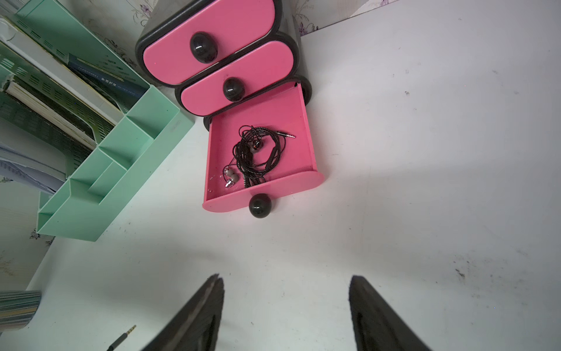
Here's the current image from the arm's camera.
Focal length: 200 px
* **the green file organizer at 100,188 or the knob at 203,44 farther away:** The green file organizer
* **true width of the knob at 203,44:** 3 cm
